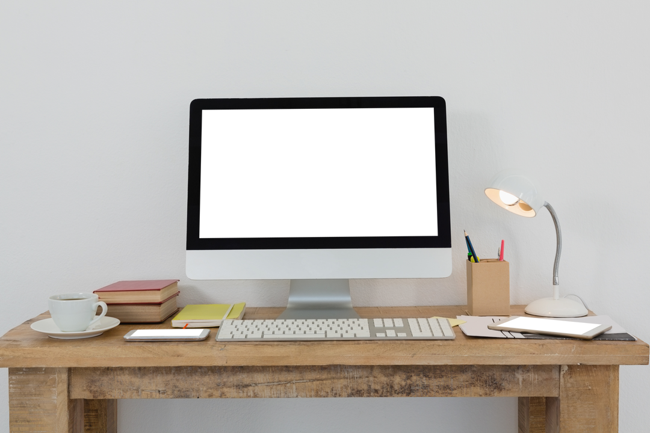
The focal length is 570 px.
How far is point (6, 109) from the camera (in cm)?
134.2
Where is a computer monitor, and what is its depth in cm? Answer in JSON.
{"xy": [318, 193], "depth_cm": 114.0}
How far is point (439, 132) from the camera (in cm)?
114.9
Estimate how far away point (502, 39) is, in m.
1.341
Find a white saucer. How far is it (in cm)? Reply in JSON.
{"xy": [73, 335], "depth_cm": 102.5}
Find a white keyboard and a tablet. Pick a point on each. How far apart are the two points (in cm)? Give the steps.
White keyboard: pixel (333, 329), depth ~ 102.8 cm
Tablet: pixel (551, 327), depth ~ 103.7 cm
Offset across the image ~ 39.4 cm
Depth offset = 103.7 - 102.8 = 0.9 cm
Total distance = sqrt(offset across the image**2 + depth offset**2) = sqrt(39.4**2 + 0.9**2) = 39.4 cm
